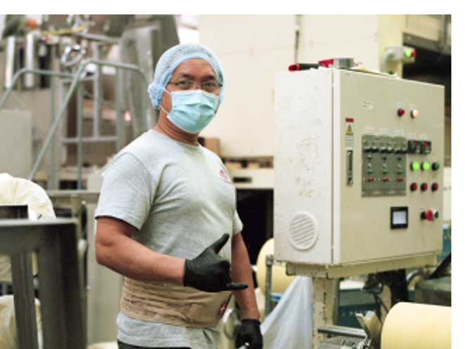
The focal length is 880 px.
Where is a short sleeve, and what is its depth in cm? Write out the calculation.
Pixel: (125, 191)
Edge pixels: (125, 153), (126, 222)
Apparent span = sqrt((126 - 125)**2 + (222 - 153)**2) = 69 px
Actual span ~ 22.4 cm
Distance from the camera = focal length * actual span / apparent span = 880 * 22.4 / 69 = 285.7 cm
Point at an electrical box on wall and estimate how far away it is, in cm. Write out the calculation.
Pixel: (358, 169)
Edge pixels: (345, 69), (370, 270)
Apparent span = sqrt((370 - 345)**2 + (270 - 69)**2) = 203 px
Actual span ~ 84.5 cm
Distance from the camera = focal length * actual span / apparent span = 880 * 84.5 / 203 = 366.3 cm
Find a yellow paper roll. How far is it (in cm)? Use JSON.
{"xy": [418, 343], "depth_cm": 288.9}
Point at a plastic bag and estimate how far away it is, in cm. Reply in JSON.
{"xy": [285, 344], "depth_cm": 380.8}
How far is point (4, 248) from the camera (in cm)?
211.6
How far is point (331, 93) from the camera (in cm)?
354.7
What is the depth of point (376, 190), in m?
3.744
